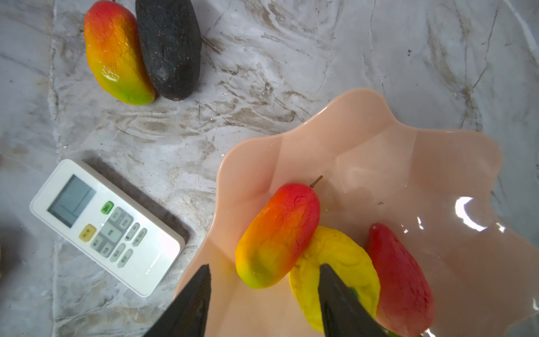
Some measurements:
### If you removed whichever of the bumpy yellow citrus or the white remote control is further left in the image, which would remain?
the bumpy yellow citrus

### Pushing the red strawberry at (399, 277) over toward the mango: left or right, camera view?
left

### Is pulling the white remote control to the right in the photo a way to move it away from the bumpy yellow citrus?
no

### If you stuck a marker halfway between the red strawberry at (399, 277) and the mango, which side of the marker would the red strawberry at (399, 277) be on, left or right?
right

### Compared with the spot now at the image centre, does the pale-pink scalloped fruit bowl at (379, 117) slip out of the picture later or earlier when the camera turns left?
earlier

